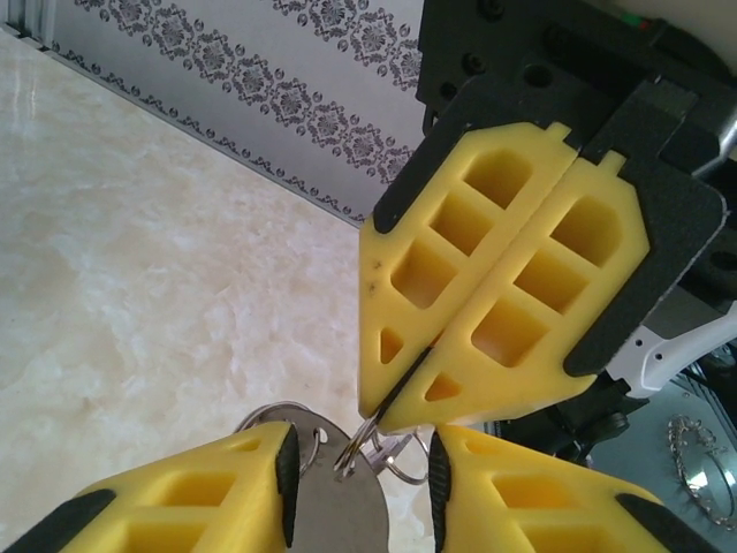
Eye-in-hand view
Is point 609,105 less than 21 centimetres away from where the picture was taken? yes
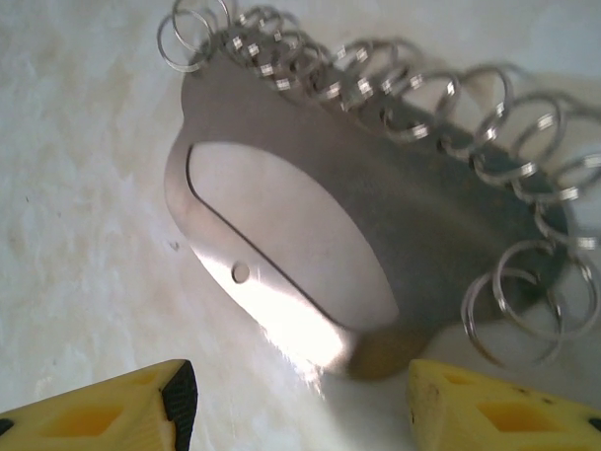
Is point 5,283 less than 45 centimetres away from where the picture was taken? yes
